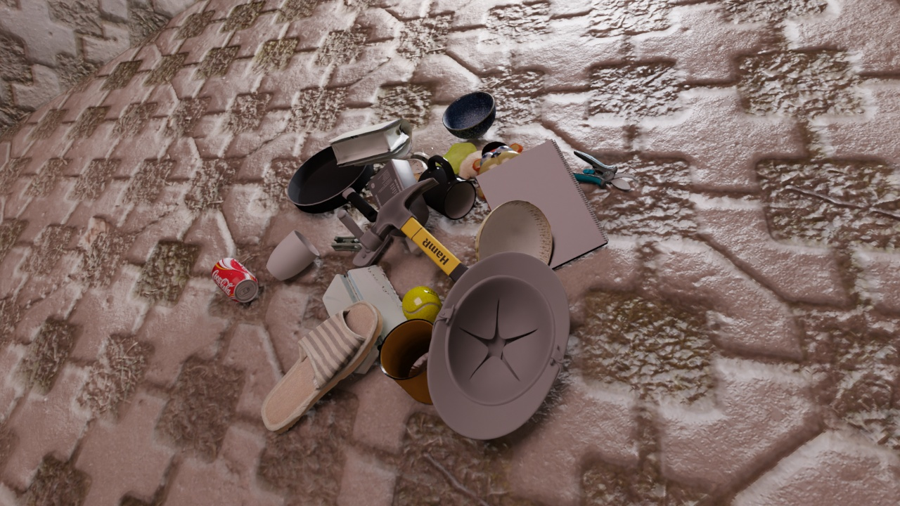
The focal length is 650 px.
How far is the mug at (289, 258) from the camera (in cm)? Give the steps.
Edges: (271, 275), (309, 240)
Real size ≈ 10.3 cm
Size in pixels = √((309 − 271)² + (275 − 240)²) = 52 px
Distance from the camera = focal length × real size ÷ size in pixels = 650 × 10.3 ÷ 52 = 128.8 cm
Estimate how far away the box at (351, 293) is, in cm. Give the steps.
Edges: (335, 275), (374, 361)
Real size ≈ 16.5 cm
Size in pixels = √((374 − 335)² + (361 − 275)²) = 94 px
Distance from the camera = focal length × real size ÷ size in pixels = 650 × 16.5 ÷ 94 = 114.1 cm
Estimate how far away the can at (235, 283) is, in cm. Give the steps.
Edges: (217, 261), (254, 299)
Real size ≈ 10.7 cm
Size in pixels = √((254 − 217)² + (299 − 261)²) = 53 px
Distance from the camera = focal length × real size ÷ size in pixels = 650 × 10.7 ÷ 53 = 131.2 cm
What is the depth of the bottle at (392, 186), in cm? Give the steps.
Edges: (381, 167), (421, 251)
Real size ≈ 17.4 cm
Size in pixels = √((421 − 381)² + (251 − 167)²) = 93 px
Distance from the camera = focal length × real size ÷ size in pixels = 650 × 17.4 ÷ 93 = 121.6 cm
